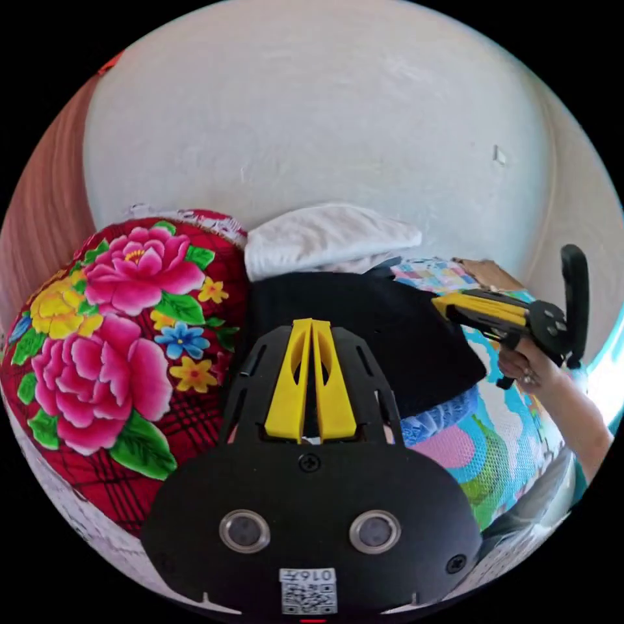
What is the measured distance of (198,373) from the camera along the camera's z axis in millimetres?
208

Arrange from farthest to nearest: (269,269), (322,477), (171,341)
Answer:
(269,269)
(171,341)
(322,477)

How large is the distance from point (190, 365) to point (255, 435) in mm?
209

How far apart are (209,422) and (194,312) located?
172 mm

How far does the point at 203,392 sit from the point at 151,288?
7.45 inches

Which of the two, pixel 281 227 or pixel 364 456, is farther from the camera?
pixel 281 227

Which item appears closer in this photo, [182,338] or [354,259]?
[182,338]

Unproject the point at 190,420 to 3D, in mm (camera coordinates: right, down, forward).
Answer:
(-141, 119, 162)

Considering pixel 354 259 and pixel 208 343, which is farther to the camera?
pixel 354 259

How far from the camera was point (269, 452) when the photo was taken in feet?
0.15

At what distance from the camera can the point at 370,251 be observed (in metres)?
0.33

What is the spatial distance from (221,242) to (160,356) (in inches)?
11.04

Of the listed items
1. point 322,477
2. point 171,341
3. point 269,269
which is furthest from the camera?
point 269,269

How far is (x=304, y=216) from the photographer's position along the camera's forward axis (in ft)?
1.26

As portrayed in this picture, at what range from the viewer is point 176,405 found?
0.16m

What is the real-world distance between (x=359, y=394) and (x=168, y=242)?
0.41 metres

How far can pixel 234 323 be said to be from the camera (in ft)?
0.99

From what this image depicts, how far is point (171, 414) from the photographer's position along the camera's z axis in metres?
0.15

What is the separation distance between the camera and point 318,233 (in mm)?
344

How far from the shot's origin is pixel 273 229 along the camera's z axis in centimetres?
37.0

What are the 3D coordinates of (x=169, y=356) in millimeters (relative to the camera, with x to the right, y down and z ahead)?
(-190, 53, 194)

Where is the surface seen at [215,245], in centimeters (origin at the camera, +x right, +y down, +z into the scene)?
(-21.2, -15.5, 34.7)

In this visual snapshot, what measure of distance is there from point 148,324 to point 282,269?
0.771 feet
